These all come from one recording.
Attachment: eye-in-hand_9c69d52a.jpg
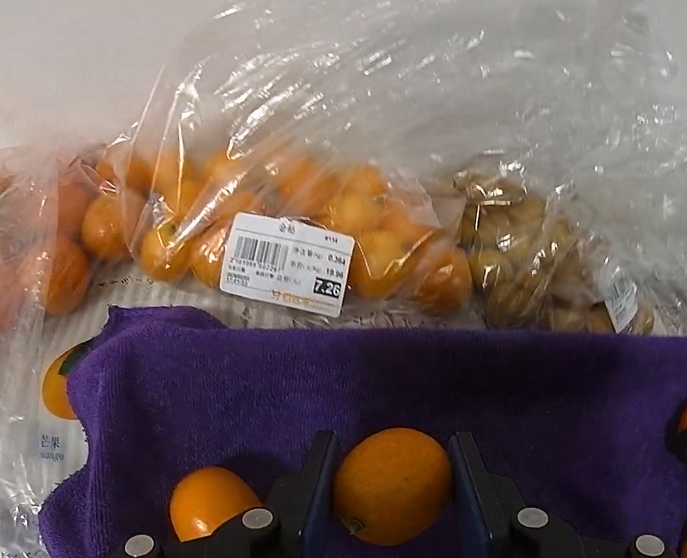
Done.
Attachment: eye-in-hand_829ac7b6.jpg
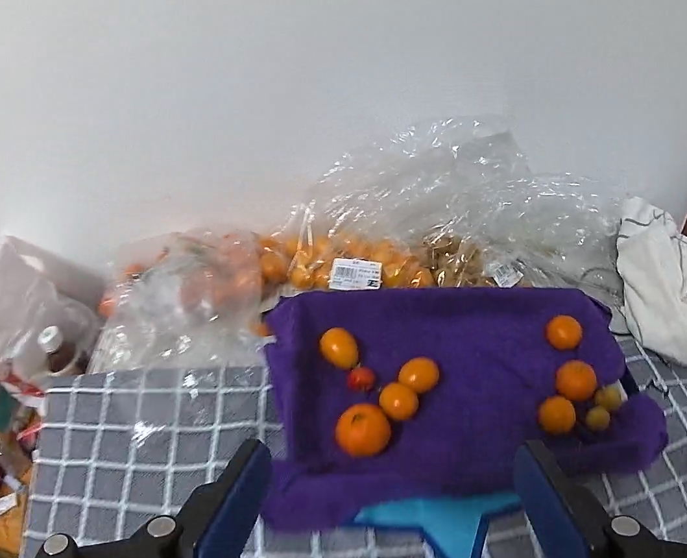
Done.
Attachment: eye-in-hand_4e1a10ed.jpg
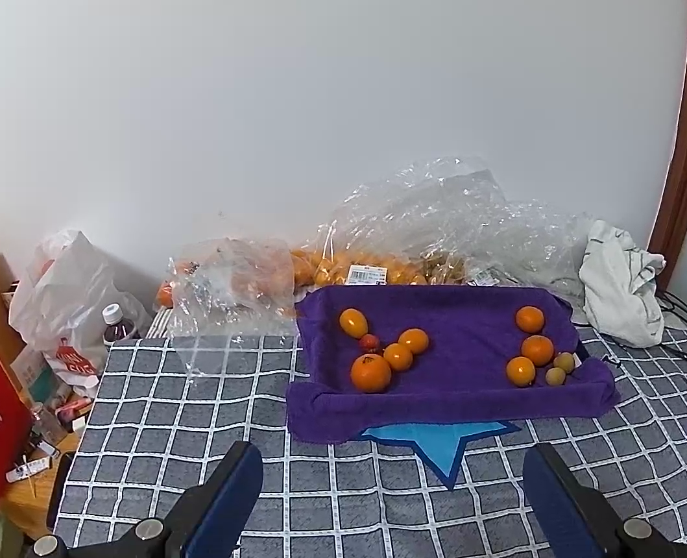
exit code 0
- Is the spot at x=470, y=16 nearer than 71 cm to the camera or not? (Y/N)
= Y
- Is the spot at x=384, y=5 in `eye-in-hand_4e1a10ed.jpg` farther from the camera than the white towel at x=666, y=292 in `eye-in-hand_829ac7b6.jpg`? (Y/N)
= Y
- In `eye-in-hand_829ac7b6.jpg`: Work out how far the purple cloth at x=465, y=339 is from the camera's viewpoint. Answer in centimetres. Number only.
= 39.5
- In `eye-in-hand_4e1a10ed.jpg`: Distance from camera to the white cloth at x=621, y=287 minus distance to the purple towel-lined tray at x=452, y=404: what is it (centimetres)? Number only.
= 10.9
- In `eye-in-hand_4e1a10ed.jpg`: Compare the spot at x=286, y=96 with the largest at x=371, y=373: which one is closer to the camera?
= largest at x=371, y=373
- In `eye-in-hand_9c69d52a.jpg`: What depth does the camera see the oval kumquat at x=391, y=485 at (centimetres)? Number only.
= 9.1
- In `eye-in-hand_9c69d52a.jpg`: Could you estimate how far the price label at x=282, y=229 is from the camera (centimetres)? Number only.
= 17.4
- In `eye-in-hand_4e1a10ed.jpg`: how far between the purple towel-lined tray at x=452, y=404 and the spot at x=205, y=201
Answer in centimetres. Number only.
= 49.7
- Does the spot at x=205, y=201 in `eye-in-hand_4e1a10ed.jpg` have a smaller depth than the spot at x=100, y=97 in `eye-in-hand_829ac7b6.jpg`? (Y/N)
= N
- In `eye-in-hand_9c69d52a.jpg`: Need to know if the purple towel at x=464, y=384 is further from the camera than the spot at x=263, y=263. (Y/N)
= N
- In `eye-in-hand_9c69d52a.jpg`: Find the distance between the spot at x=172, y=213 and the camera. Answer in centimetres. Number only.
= 17.4
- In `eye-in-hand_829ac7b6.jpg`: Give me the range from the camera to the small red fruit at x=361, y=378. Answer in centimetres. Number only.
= 33.9
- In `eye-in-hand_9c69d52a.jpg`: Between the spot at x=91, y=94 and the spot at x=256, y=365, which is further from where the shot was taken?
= spot at x=91, y=94
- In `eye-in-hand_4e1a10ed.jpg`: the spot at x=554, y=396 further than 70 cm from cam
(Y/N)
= N
